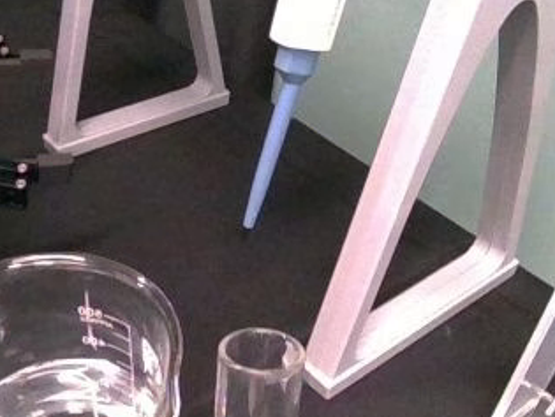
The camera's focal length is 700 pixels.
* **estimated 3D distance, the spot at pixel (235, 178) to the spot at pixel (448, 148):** 0.428 m.
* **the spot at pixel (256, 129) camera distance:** 0.596 m.
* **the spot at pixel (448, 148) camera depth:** 0.888 m.
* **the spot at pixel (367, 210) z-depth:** 0.328 m.
